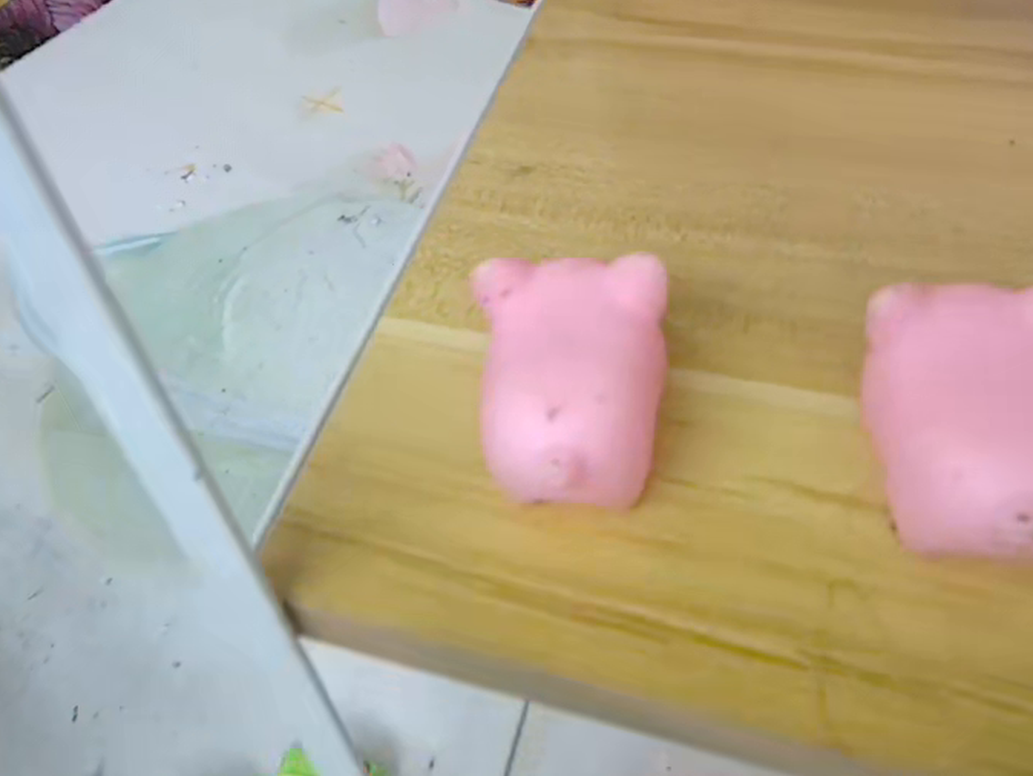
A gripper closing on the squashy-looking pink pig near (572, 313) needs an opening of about 2.8 cm.
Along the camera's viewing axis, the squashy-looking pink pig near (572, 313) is 16.6 cm out.
